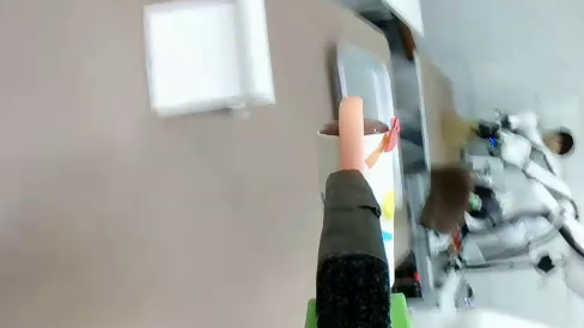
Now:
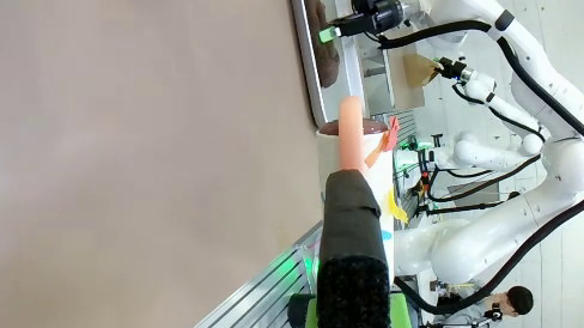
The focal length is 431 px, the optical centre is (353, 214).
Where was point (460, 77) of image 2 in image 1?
[495, 138]
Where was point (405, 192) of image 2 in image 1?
[435, 252]
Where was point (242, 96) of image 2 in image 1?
[282, 210]
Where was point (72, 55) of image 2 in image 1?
[123, 206]
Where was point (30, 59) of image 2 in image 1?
[84, 218]
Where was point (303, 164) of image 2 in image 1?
hidden
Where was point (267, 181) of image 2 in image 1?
[303, 287]
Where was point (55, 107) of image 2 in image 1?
[111, 260]
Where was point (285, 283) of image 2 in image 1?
out of view
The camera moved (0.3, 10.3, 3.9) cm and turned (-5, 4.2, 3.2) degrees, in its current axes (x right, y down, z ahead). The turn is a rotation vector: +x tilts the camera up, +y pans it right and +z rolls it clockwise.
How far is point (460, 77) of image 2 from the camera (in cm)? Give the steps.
Match in image 1: (495, 138)
Lens distortion: too large to triangulate
Depth by eye ≈ 217.8 cm
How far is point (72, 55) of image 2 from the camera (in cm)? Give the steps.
Match in image 1: (123, 206)
Lens distortion: too large to triangulate
Depth by eye ≈ 27.8 cm
